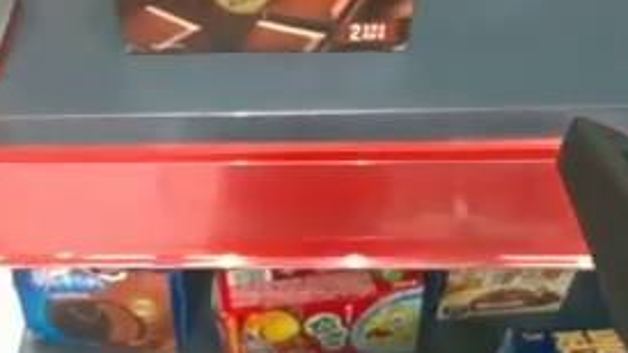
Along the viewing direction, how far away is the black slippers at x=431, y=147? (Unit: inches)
I can't find the black slippers in this picture.
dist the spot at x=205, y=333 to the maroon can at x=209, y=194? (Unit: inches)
I can't see the maroon can here.
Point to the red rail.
x=257, y=195
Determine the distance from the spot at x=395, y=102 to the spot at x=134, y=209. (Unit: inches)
Around 3.3 inches
